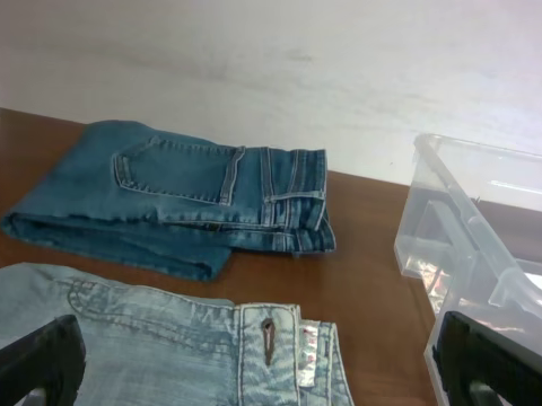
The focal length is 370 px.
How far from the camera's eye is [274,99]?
0.58 m

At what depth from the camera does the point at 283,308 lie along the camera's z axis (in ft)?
0.90

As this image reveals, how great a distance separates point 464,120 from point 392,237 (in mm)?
237

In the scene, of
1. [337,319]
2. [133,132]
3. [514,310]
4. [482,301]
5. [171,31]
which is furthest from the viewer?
[171,31]

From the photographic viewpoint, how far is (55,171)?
1.311 feet

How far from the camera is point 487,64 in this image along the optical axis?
0.52 metres

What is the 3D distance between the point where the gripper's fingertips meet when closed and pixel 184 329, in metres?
0.18

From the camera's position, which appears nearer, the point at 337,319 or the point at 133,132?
the point at 337,319

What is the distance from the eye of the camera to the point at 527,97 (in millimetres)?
534

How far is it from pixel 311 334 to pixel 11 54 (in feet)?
2.17

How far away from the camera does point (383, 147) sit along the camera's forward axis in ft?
1.95

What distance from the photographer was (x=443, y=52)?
520 millimetres

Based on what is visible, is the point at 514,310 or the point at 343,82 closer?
the point at 514,310

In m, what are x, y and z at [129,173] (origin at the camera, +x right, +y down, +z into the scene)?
(-0.165, -0.035, 0.422)

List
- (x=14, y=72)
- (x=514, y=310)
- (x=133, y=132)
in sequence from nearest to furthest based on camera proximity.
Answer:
(x=514, y=310)
(x=133, y=132)
(x=14, y=72)

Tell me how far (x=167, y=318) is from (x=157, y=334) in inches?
0.52

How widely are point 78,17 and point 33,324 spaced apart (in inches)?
19.69

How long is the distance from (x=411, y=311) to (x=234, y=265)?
0.18m

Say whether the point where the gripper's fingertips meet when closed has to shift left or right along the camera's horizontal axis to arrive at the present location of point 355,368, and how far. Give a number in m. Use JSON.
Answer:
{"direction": "right", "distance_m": 0.070}

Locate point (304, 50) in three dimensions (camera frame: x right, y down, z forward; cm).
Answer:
(4.9, -22.5, 54.0)

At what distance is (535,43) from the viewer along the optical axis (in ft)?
1.64

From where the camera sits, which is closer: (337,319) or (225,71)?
(337,319)

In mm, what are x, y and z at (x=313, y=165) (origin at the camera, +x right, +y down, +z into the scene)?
(53, -47, 460)

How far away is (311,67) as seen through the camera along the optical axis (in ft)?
1.81

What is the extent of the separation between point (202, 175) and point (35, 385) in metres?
0.37

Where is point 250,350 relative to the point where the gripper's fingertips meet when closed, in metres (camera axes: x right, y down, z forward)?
(-0.012, 0.067, 0.155)

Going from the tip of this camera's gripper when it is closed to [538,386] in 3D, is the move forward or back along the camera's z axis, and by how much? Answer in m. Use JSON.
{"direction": "back", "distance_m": 0.032}
